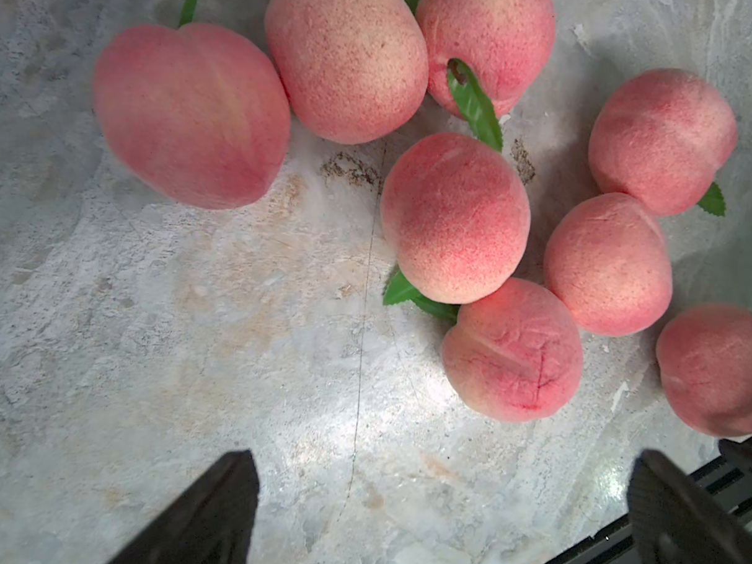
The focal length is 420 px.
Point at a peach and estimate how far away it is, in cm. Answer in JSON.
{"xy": [341, 26], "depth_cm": 17.7}
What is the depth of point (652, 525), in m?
0.084
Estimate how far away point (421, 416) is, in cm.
26.6
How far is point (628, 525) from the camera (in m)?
0.312
